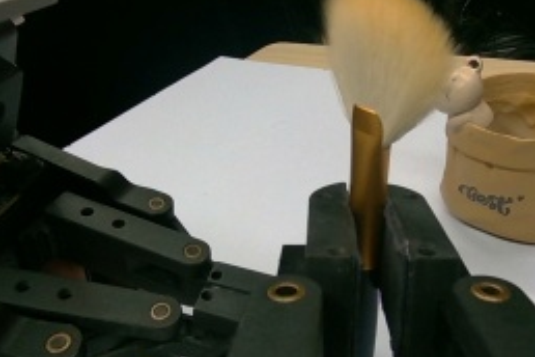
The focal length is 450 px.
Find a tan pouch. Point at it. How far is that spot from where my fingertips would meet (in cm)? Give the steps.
Where the fingertips would meet: pixel (360, 220), depth ≈ 11.2 cm
Tan pouch: pixel (517, 162), depth ≈ 22.9 cm
Ahead = object depth - fingertip depth = 22.9 - 11.2 = 11.7 cm
Right of the fingertips ≈ 8.9 cm
Down from the fingertips ≈ -2.3 cm
Distance = √(ahead² + right² + down²) = √(11.7² + 8.9² + (-2.3)²) = 14.9 cm
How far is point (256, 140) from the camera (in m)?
0.439
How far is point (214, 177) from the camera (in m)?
0.403
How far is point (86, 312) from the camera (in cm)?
10.6
